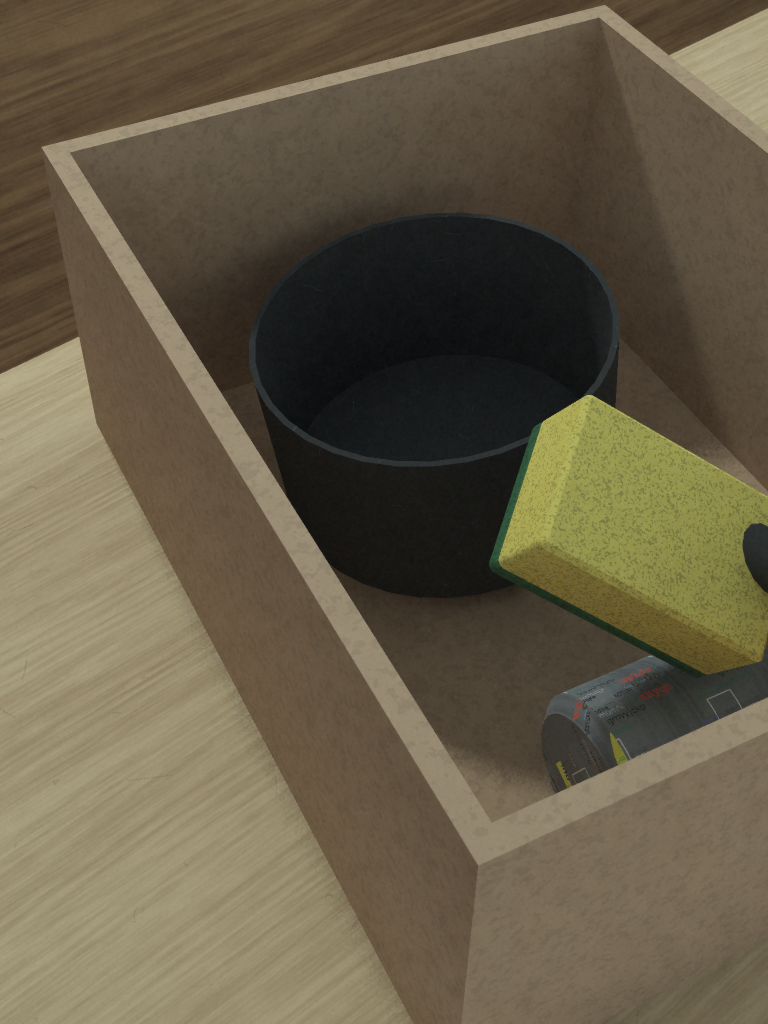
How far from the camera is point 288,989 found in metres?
0.537

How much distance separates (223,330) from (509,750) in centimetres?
27.5

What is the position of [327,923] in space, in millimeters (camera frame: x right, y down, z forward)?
(-22, 163, 555)

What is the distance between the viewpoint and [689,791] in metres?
0.418

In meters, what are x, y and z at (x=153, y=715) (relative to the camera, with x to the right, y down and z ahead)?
(-0.103, 0.091, 0.623)

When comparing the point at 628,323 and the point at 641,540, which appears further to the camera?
the point at 628,323

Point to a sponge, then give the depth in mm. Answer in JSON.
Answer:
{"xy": [636, 539], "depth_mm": 498}

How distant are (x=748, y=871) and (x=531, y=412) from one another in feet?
0.978

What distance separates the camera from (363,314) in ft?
2.384

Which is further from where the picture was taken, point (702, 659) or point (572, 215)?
point (572, 215)

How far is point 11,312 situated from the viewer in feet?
3.795

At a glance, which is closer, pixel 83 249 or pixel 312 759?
pixel 312 759

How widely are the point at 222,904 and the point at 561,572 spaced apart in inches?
7.78

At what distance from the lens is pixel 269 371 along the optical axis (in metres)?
0.673

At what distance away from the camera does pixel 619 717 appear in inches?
20.79

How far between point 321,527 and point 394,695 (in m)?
0.240

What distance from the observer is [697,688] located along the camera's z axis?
21.15 inches

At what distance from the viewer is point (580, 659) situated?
25.26 inches
